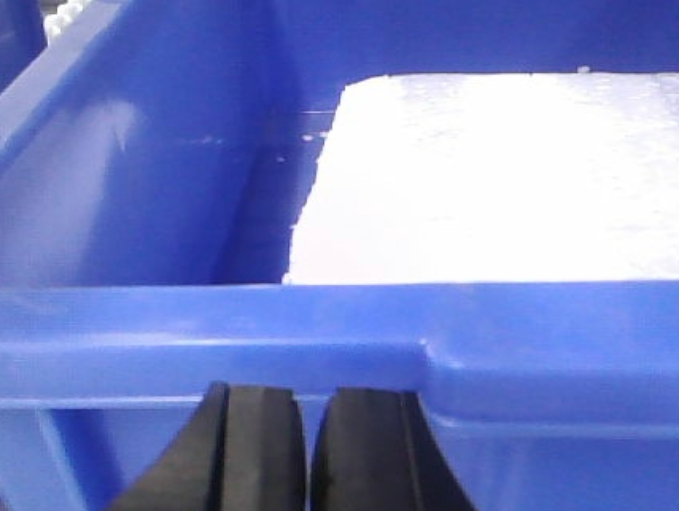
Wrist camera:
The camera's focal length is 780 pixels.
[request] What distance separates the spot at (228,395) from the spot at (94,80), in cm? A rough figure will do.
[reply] 17 centimeters
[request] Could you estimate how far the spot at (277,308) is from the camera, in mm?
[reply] 132 millimeters
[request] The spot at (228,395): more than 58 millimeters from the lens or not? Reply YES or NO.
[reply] YES
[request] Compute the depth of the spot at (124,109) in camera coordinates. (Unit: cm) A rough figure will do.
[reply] 27 centimeters
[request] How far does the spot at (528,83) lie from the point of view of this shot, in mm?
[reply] 453 millimeters
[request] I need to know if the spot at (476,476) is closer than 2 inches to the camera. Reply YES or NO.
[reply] NO
